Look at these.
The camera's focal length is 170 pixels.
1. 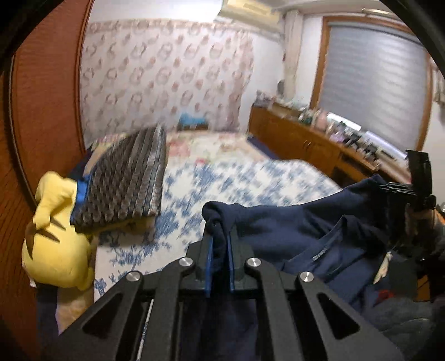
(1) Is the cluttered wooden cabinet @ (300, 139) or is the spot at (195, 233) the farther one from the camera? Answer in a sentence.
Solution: I'd go with the cluttered wooden cabinet @ (300, 139).
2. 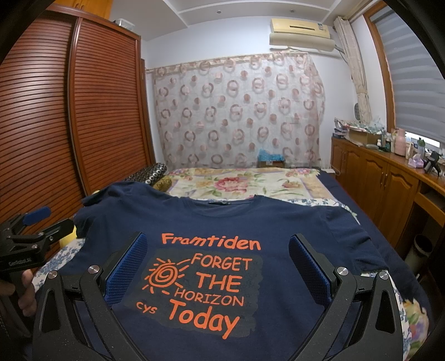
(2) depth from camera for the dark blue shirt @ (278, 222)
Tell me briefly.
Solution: Depth: 0.34 meters.
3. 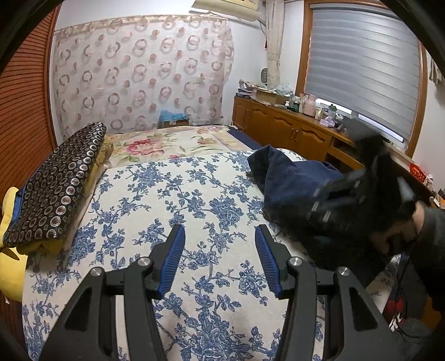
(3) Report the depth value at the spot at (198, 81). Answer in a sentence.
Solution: That's 1.81 meters.
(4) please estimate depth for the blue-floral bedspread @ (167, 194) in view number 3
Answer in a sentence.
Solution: I'd say 0.28 meters.
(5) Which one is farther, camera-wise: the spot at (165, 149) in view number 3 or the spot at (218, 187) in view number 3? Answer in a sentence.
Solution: The spot at (165, 149) in view number 3 lies farther out.
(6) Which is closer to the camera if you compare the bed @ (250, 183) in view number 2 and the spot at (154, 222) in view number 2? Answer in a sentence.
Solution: It looks like the spot at (154, 222) in view number 2 is nearer.
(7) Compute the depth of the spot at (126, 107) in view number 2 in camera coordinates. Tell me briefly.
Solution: Looks like 1.06 meters.
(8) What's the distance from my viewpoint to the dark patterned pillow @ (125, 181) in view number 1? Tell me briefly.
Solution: About 0.28 meters.
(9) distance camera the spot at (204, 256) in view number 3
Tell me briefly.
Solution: Somewhere near 0.19 meters.
